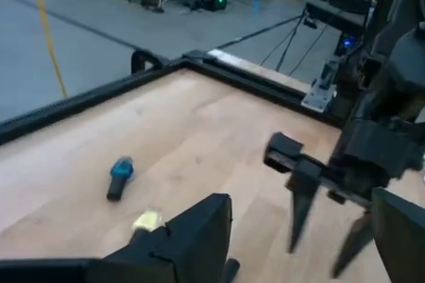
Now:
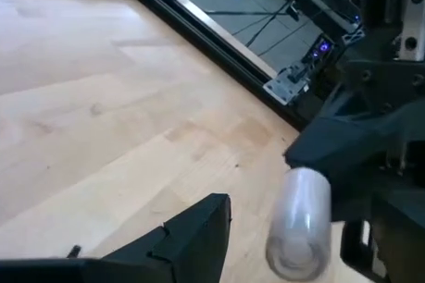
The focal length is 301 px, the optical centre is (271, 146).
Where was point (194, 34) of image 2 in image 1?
[239, 81]
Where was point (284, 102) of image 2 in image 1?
[321, 110]
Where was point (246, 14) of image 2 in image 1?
[270, 28]
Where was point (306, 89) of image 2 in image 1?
[335, 94]
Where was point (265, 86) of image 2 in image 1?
[302, 103]
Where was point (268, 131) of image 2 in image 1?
[315, 137]
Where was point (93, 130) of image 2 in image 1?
[203, 172]
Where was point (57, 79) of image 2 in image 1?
[172, 146]
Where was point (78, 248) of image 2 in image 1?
hidden
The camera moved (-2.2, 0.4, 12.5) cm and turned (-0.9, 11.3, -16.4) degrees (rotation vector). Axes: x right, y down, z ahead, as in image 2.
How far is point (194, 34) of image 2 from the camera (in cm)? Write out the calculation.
Match in image 1: (239, 81)
Lens distortion: small
Without the rotation = (239, 81) rotated by (0.9, -11.3, 16.4) degrees = (199, 58)
Disparity in y = 58 - 34 = 24 px
Pixels from centre = 58 - 146 = -88 px
Depth = (focal length * move down - pixels from centre * move ahead) / disparity = (301 * 0.4 - (-88) * 12.5) / 24 = (120.4 - (-1100)) / 24 = 1220.4 / 24 = 50.9 cm
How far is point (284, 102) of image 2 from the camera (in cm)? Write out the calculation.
Match in image 1: (321, 110)
Lens distortion: small
Without the rotation = (321, 110) rotated by (0.9, -11.3, 16.4) degrees = (271, 113)
Disparity in x = 271 - 284 = -13 px
Pixels from centre = 271 - 271 = 0 px
Depth = (focal length * move right - pixels from centre * move ahead) / disparity = (301 * (-2.2) - 0 * 12.5) / (-13) = (-662.2 - 0) / (-13) = -662.2 / (-13) = 50.9 cm
